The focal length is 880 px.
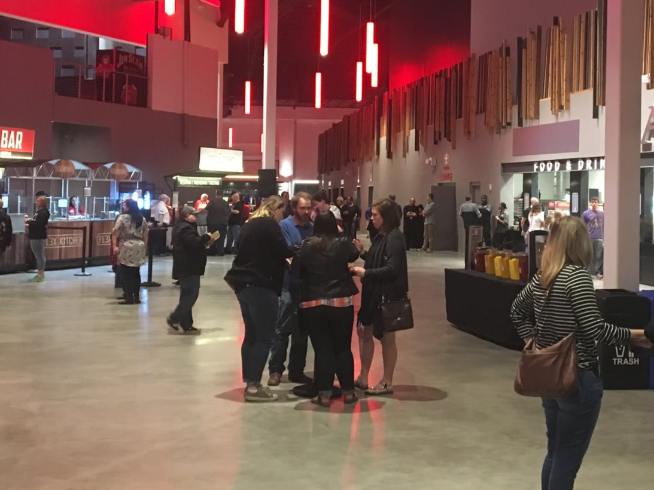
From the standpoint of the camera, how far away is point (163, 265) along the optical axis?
19.5 meters

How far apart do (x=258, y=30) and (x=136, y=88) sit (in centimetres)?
1446

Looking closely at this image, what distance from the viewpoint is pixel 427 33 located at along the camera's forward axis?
82.3 feet

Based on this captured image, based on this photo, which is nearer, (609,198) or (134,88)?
(609,198)

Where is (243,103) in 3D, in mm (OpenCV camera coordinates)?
(-3736, -6335, 39064)

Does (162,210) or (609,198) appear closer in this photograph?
(609,198)

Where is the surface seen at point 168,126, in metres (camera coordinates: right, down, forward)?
(-4.43, -3.34, 24.62)

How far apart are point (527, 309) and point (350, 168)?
3148 cm

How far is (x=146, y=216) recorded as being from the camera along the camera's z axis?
744 inches

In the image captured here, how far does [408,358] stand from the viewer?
8454mm

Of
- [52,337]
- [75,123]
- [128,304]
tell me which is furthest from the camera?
[75,123]

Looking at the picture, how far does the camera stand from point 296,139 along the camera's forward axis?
132ft

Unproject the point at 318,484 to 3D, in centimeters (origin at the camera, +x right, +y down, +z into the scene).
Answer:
(-4, 124, 468)

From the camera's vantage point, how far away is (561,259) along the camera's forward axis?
12.0 ft

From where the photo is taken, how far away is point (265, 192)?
19.4 metres

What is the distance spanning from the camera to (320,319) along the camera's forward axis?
250 inches

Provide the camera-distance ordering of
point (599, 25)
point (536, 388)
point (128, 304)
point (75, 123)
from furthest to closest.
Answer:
point (75, 123) → point (599, 25) → point (128, 304) → point (536, 388)

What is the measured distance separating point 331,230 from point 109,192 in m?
16.3

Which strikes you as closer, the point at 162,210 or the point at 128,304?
the point at 128,304

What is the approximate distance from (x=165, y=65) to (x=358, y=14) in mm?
9948

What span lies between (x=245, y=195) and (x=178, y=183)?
4025mm

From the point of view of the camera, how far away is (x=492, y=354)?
875cm

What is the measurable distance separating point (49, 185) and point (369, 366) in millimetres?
14882
